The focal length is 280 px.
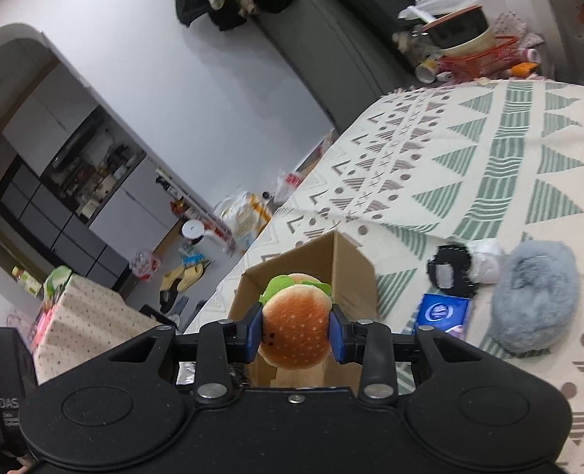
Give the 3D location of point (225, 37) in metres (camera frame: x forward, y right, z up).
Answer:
(1.212, -0.359, 1.066)

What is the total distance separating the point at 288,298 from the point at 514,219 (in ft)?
0.90

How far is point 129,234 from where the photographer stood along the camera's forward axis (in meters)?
2.25

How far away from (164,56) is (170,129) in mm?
395

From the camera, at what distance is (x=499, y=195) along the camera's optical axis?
0.28m

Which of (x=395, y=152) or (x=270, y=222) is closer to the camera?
(x=395, y=152)

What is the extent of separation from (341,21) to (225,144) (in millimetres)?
913

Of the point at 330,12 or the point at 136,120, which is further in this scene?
the point at 136,120

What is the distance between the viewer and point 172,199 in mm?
2360

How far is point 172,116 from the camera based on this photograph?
120.5 cm

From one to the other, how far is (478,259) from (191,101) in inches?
54.97

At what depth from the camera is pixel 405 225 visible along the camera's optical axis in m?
0.36

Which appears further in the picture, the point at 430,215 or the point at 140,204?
the point at 140,204

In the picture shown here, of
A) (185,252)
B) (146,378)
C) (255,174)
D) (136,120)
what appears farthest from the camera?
(185,252)

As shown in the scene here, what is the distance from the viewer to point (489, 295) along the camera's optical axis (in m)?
0.22

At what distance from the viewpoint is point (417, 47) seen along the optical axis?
59.7 centimetres

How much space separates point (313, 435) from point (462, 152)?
442 mm

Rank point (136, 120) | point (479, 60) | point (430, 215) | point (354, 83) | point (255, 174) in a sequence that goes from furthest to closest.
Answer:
1. point (255, 174)
2. point (354, 83)
3. point (136, 120)
4. point (479, 60)
5. point (430, 215)

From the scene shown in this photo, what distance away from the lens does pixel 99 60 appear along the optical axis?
91.7 cm

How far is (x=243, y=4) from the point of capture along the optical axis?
97.2 cm

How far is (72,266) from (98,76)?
2.29m

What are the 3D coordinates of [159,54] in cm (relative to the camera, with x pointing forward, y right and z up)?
(107.0, -64.9, 89.4)

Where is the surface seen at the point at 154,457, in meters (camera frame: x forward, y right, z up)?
(0.034, -0.024, -0.038)
